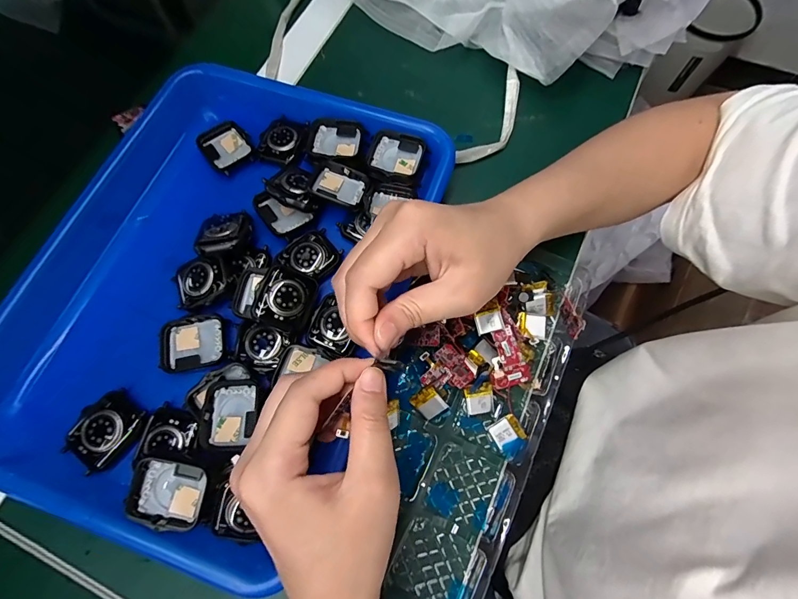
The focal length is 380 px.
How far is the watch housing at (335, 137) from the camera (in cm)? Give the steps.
Opposite edges: (309, 139), (361, 139)
True size ≈ 4.1 cm
Size in the image = 361 - 309 = 52 px
Depth = focal length · true size / size in the image = 380 · 4.1 / 52 = 30.0 cm
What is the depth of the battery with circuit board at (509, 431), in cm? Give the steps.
Opposite edges: (492, 439), (519, 422)
True size ≈ 2.1 cm
Size in the image = √((519 - 492)² + (439 - 422)²) = 32 px
Depth = focal length · true size / size in the image = 380 · 2.1 / 32 = 24.9 cm
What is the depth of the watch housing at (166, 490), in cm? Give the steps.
Opposite edges: (131, 485), (202, 503)
True size ≈ 4.2 cm
Size in the image = √((202 - 131)² + (503 - 485)²) = 73 px
Depth = focal length · true size / size in the image = 380 · 4.2 / 73 = 21.9 cm
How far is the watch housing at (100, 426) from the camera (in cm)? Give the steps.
Opposite edges: (64, 451), (126, 389)
True size ≈ 5.5 cm
Size in the image = √((126 - 64)² + (451 - 389)²) = 88 px
Depth = focal length · true size / size in the image = 380 · 5.5 / 88 = 23.8 cm
